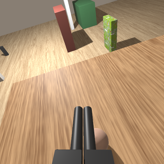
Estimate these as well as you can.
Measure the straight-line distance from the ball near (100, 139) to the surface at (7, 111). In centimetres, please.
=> 38.0 cm
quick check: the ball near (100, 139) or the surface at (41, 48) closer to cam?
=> the ball near (100, 139)
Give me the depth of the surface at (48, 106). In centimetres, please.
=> 40.3 cm
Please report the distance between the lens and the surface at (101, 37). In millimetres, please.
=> 2307 mm
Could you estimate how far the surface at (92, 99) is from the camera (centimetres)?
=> 38.4 cm
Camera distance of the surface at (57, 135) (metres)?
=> 0.323 m
